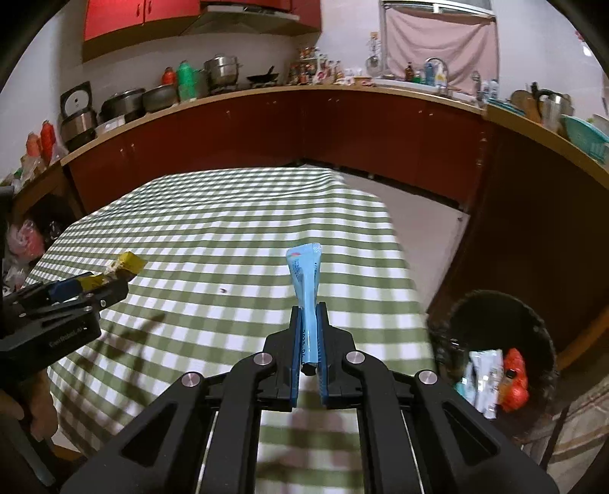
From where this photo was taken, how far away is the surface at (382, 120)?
About 1.421 m.
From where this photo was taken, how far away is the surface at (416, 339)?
About 0.171 m.
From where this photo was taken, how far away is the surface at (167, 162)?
About 1.114 m.
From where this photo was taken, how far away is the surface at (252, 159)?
About 1.606 m.
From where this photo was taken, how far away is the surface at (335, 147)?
About 1.810 m.
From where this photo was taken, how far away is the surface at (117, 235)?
About 0.326 m.
